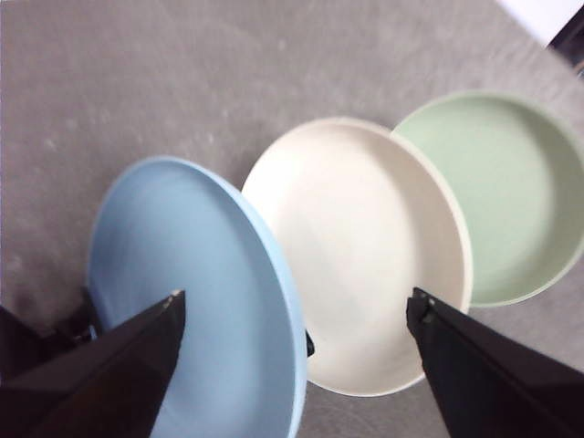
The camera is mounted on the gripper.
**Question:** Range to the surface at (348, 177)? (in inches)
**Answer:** 12.6 in

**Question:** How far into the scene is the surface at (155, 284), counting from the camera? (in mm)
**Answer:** 284 mm

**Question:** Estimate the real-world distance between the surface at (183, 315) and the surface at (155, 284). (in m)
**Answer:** 0.169 m

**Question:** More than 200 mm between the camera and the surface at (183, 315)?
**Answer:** no

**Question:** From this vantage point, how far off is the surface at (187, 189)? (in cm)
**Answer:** 26.2 cm

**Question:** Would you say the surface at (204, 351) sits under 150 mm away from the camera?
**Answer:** no

